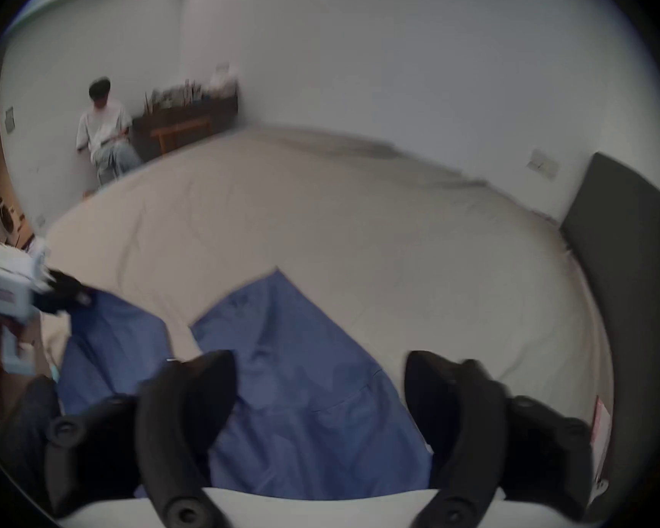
Judge whether pixel (240,248) lies more than 67 cm away from the camera. Write 1 for yes and 0 for no.
Answer:
0
If you stretched a string from pixel (240,248) straight to the wooden stool @ (181,126), how long would it be in cm?
Answer:
~122.0 cm.
Is the wooden stool @ (181,126) or is the shirt @ (301,381) the farther one from the camera?
Answer:
The wooden stool.
How far is it from pixel (412,347) over to the shirt @ (301,381) in cm?
Answer:
~15.7 cm.
Say whether pixel (451,172) is located less than 40 cm from the camera that shot this. Write 1 for yes and 0 for no.
Answer:
0
What is the depth value of pixel (259,171) in cm?
Answer:
~65.5 cm.
What is the distance between the camera and pixel (176,290) in cm?
Answer:
~30.0 cm.
